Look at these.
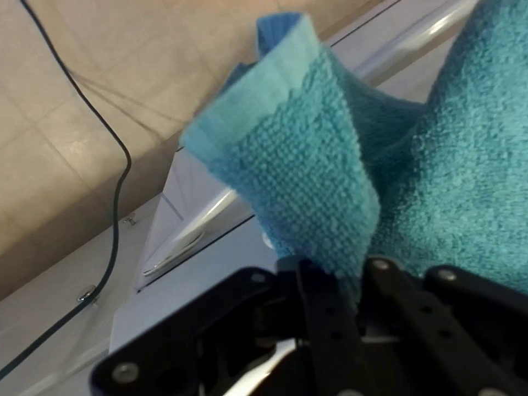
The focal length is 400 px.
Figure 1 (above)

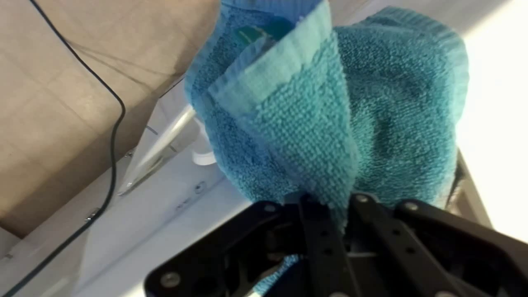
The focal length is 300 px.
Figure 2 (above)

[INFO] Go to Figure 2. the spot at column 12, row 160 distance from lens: 1035 mm
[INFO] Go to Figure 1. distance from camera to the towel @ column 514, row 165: 145 mm
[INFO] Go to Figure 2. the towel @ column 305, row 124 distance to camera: 127 mm
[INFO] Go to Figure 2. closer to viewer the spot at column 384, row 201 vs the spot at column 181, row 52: The spot at column 384, row 201
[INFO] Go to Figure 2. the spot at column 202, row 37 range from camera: 1019 mm
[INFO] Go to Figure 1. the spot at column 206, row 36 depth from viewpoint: 1009 mm
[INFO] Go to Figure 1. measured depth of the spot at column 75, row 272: 750 mm
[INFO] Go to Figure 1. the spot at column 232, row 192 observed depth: 319 mm
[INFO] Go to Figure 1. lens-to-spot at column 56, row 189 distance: 1083 mm
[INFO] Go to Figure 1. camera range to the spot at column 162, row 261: 330 mm
